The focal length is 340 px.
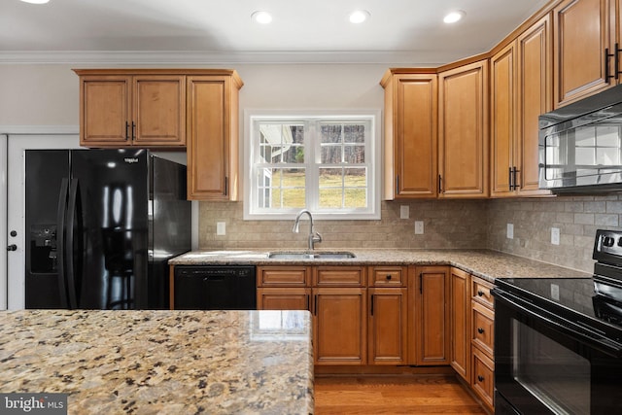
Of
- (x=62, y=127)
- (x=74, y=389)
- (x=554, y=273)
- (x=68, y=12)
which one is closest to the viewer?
(x=74, y=389)

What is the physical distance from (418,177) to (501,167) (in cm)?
62

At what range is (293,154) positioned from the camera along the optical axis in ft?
10.9

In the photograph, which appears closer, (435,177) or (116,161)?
(116,161)

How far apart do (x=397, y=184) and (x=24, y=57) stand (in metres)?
3.57

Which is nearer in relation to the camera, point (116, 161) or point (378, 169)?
point (116, 161)

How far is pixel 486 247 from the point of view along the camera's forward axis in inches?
125

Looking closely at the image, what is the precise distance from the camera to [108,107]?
2.83 metres

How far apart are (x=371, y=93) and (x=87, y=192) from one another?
2441mm

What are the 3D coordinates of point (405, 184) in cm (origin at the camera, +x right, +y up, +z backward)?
(79, 19, -286)

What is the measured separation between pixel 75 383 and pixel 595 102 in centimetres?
200

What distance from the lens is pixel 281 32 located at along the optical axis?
281cm

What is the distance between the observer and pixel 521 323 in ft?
5.27

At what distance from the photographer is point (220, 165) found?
286 cm

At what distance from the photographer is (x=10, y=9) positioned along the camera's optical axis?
252 cm

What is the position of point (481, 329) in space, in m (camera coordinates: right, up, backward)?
(1.05, -0.75, -2.11)

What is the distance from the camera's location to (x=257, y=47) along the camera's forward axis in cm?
305

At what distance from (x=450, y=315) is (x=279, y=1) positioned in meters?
2.55

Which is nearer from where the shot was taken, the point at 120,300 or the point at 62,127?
the point at 120,300

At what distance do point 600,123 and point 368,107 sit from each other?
1.98 m

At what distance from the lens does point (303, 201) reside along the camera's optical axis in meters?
3.30

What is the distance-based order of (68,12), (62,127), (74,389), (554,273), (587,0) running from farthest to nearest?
(62,127) → (68,12) → (554,273) → (587,0) → (74,389)

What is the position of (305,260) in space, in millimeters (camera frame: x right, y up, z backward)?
(-40, -399, -2572)
